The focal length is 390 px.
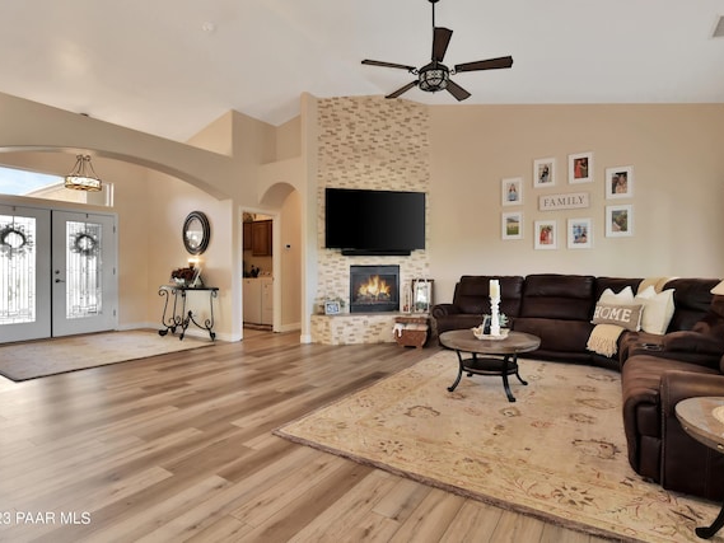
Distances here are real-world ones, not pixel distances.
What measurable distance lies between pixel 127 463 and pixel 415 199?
16.4ft

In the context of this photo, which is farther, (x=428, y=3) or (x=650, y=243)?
(x=650, y=243)

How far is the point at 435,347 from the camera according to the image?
5525 millimetres

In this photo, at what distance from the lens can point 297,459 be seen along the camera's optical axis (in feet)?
7.51

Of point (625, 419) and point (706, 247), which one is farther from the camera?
point (706, 247)

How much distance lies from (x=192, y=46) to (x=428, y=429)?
5.15 metres

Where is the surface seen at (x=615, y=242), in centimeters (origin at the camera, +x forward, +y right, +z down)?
(502, 334, -39)

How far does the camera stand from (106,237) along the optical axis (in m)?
7.25

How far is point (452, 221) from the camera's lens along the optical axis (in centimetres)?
610

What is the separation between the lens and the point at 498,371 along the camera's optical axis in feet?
10.9

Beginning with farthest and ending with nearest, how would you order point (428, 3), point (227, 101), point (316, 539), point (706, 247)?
point (227, 101), point (706, 247), point (428, 3), point (316, 539)

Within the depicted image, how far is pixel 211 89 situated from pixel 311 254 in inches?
109

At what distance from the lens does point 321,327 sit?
19.1ft

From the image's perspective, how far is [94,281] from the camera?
7.14m

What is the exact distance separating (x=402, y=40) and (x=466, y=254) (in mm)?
3089

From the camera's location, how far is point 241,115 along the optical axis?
20.7 ft

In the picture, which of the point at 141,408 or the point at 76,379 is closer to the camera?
the point at 141,408

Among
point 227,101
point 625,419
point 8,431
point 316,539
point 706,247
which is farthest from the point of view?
point 227,101

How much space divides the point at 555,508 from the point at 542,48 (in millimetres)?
4385

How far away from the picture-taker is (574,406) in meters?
3.09

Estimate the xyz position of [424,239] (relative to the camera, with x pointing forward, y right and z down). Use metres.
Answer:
(6.16, 1.00, -0.51)

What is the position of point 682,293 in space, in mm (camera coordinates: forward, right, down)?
(3859, 3267, 220)

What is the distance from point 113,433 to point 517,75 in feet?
18.0
